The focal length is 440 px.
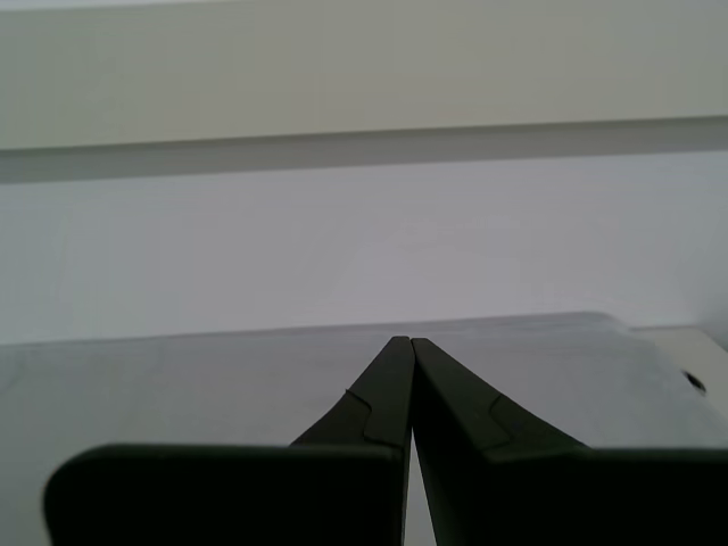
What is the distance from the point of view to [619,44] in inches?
13.38

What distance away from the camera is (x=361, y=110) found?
1.210 ft

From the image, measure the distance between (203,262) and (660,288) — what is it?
1.718ft

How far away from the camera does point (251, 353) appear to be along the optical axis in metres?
0.532

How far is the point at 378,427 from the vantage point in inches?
2.47

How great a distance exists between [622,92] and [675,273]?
25.1 cm

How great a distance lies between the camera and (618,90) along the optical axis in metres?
0.361

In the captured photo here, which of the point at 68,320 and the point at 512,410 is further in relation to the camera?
the point at 68,320

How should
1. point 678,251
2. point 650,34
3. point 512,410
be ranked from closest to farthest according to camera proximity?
point 512,410
point 650,34
point 678,251

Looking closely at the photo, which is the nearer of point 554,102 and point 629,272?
point 554,102

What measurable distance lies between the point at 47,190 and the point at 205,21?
24.8 centimetres

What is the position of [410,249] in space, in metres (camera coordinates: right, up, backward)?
(0.042, 0.028, -0.483)

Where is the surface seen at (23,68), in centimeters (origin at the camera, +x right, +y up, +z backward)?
(-27.1, 16.1, -34.1)

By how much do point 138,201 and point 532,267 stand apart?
42.2 cm

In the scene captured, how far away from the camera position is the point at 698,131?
41.9 cm

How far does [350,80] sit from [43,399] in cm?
47.8

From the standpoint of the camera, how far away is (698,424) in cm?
44.1

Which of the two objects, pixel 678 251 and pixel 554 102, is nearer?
pixel 554 102

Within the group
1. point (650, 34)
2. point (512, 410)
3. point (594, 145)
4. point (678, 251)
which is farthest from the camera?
point (678, 251)

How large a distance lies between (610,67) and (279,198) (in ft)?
1.018

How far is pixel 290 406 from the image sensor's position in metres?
0.463

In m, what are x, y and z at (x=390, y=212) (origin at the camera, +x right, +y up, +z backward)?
(0.020, 0.065, -0.454)

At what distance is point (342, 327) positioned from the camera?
0.535 meters
